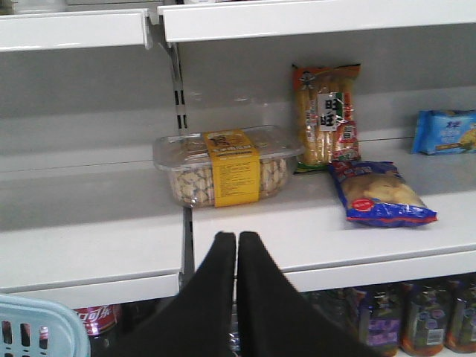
What two moves in the plane perpendicular to the gripper's axis would put the TCP in line with the basket? No need to be exact. Answer: left: 174 mm and down: 175 mm
Along the approach axis only, how far from the fingertips to the basket? No need to be exact. Answer: 152 mm
